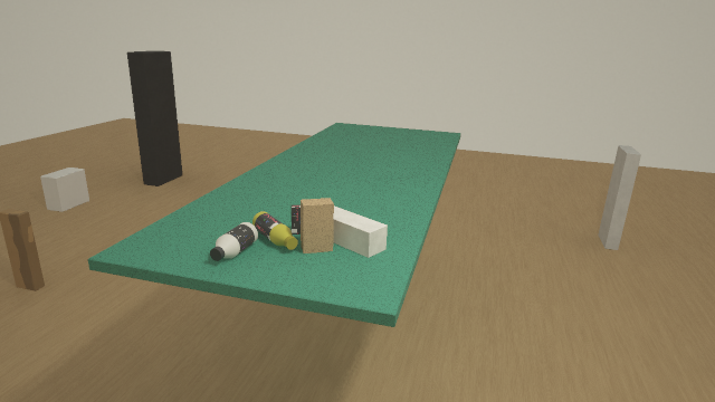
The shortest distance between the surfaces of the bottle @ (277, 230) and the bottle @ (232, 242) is 2 centimeters.
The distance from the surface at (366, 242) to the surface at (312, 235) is 13 centimeters.
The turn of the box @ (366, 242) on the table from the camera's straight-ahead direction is 49 deg.
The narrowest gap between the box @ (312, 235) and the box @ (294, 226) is 7 centimeters.
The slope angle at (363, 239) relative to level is 90 deg.
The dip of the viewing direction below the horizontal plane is 20 deg.
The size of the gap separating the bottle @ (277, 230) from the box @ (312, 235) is 1 centimeter.
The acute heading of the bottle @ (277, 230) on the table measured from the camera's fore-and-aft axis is 37 deg.
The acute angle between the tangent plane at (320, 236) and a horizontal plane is 90 deg.
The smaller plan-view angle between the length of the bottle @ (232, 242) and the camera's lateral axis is 70 deg.
